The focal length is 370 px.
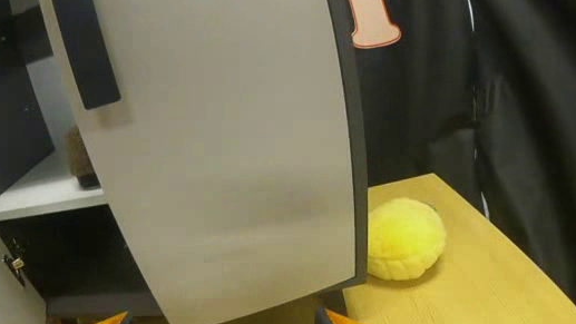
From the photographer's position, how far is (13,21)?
19.12 inches

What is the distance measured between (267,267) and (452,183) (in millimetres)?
883

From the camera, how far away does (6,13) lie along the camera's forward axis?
1.517 feet

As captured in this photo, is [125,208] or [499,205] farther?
[499,205]

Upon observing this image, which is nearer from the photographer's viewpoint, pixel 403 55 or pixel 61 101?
pixel 61 101

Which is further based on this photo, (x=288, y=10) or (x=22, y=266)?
(x=22, y=266)

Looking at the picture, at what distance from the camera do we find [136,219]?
0.979 feet

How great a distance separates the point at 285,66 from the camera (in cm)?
31.1

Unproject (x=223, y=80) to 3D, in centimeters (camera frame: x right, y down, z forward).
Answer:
(-5.3, -7.9, 29.2)

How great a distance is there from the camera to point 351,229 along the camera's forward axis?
0.420 metres

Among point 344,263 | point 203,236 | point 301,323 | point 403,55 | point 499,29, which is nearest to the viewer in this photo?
point 203,236

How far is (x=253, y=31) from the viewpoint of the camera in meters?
0.288

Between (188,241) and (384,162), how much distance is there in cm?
87.0

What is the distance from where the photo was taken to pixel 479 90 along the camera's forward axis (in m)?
0.986

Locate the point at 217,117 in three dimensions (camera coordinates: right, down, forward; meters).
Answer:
(-0.060, -0.044, 0.301)

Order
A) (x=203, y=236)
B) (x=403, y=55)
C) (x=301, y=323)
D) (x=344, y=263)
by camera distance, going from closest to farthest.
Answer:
(x=203, y=236)
(x=344, y=263)
(x=301, y=323)
(x=403, y=55)

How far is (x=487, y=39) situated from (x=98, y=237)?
1165 millimetres

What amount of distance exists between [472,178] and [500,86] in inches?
13.10

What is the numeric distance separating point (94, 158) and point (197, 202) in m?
0.106

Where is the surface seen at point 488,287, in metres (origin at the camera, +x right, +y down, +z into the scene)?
(0.370, 0.243, 0.528)

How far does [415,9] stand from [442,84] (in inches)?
10.80

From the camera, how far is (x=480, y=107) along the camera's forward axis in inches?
39.00

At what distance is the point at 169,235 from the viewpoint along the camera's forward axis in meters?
0.319
